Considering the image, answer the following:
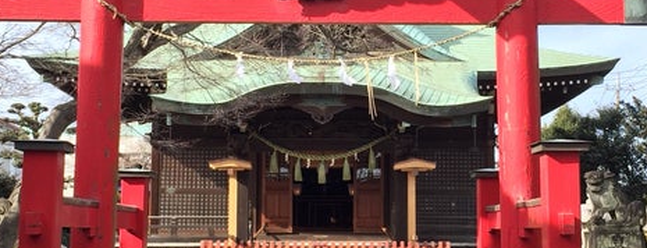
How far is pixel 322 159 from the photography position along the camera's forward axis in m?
15.2

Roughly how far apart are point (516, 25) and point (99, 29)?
3142mm

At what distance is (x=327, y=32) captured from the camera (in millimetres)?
13759

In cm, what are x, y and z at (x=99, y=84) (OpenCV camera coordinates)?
(-165, -29, 613)

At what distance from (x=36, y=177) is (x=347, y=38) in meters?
9.52

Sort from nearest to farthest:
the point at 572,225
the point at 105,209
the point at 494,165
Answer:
the point at 572,225 < the point at 105,209 < the point at 494,165

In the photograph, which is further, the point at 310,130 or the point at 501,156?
the point at 310,130

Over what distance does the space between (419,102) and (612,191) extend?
3802 mm

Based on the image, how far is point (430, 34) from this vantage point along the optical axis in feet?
56.0

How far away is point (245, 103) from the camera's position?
44.3ft

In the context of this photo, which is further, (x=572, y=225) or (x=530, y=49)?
(x=530, y=49)

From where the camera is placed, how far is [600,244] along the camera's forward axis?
11.1 metres

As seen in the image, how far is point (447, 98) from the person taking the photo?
46.3 ft

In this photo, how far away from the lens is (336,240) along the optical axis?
603 inches

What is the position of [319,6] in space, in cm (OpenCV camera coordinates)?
(-3, -89, 624)

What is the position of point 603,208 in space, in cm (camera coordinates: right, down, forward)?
(380, 114, 1117)

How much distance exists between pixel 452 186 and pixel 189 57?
5.69 metres

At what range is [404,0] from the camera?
20.8 ft

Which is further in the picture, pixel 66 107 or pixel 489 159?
pixel 489 159

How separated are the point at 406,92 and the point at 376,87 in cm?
70

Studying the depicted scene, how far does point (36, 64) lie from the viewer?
1180cm

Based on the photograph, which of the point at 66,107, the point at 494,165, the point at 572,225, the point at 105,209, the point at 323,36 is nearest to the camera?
the point at 572,225

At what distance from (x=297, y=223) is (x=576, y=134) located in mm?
8242
